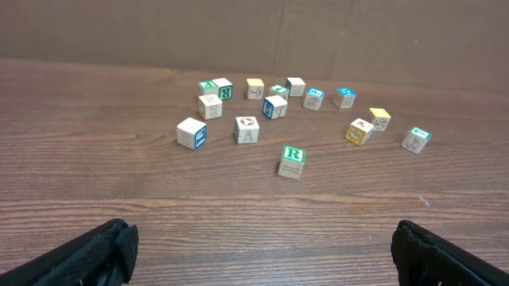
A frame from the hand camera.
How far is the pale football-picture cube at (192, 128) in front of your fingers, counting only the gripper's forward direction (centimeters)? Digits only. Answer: 25.9
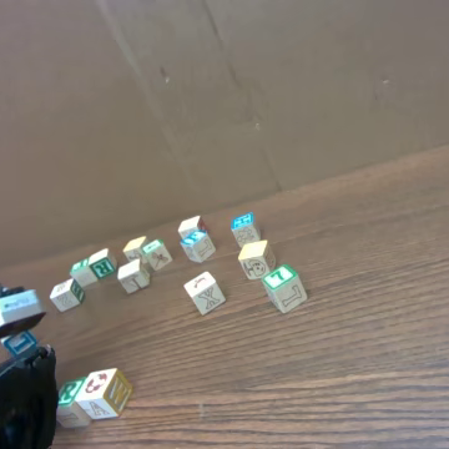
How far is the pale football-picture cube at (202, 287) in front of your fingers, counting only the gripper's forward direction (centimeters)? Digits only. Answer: 29.2
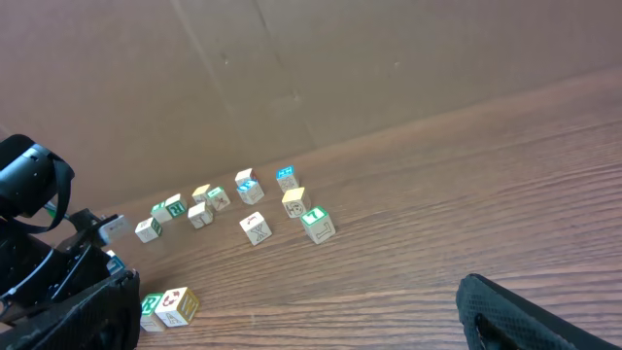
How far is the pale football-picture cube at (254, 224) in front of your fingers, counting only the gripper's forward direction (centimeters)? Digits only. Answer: 29.2
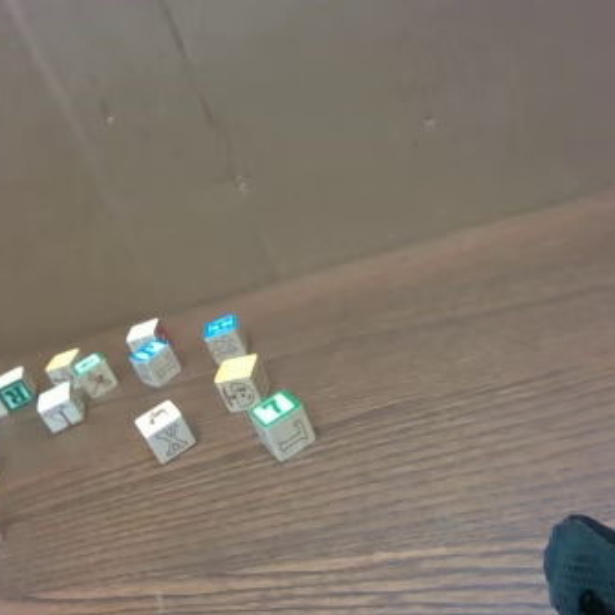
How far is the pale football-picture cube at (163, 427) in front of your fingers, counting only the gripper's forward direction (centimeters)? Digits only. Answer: 29.0
